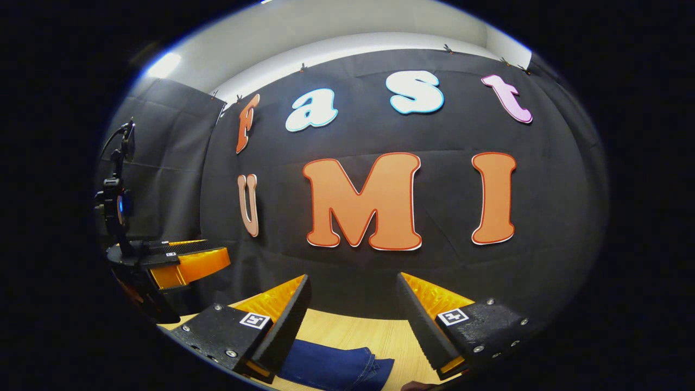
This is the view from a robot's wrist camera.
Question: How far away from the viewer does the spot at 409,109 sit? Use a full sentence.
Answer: The image puts the spot at 409,109 at a depth of 17.6 inches.

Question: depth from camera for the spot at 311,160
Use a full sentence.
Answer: Relative to the camera, the spot at 311,160 sits at a depth of 21.3 inches.

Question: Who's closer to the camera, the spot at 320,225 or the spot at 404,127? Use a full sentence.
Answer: Looking at the spot at 320,225 and the spot at 404,127, the camera sits closer to the spot at 404,127.

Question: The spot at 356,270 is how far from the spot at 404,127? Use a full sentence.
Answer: The direct distance between the spot at 404,127 and the spot at 356,270 works out to 20.1 inches.

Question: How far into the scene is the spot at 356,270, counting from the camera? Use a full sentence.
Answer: The distance from the camera to the spot at 356,270 is 19.7 inches.

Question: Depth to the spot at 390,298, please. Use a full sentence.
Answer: The range from the camera to the spot at 390,298 is 18.8 inches.

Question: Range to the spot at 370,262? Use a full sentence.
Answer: The distance from the camera to the spot at 370,262 is 19.0 inches.

